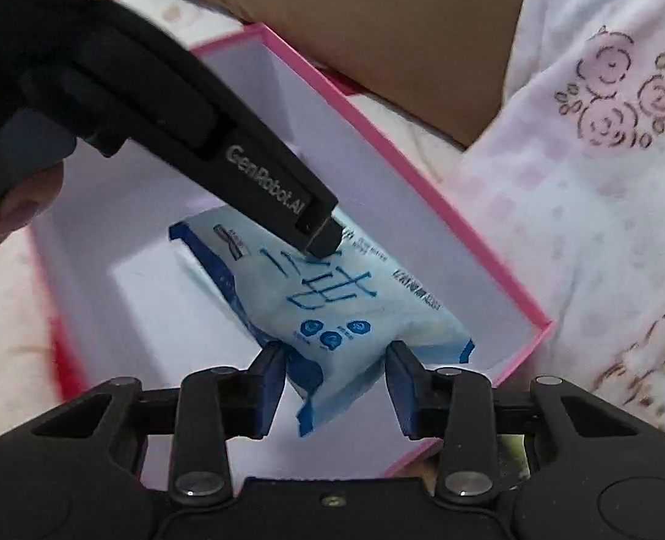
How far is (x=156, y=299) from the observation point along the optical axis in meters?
0.27

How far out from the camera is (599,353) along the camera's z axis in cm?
20.4

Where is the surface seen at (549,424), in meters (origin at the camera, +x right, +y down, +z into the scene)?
(0.038, 0.028, 0.071)

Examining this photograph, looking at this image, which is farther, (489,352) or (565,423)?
(489,352)

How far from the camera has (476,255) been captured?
20.9cm

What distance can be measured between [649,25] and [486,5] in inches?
4.62

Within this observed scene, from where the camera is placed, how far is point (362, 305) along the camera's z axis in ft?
0.46

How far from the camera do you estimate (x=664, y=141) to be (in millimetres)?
170

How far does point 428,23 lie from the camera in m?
0.28

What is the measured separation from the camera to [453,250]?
22.3cm

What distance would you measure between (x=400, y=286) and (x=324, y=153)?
160mm

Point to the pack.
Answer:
(330,297)

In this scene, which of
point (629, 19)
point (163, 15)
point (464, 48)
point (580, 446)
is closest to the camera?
point (580, 446)

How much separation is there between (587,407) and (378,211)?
0.20 m

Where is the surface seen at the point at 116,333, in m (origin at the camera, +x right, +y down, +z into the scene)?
(-0.133, 0.040, 0.258)

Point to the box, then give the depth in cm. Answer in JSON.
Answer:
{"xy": [397, 168], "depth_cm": 22.7}

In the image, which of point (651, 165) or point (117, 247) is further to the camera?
point (117, 247)

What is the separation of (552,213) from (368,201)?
0.344 ft

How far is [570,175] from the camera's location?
212 mm
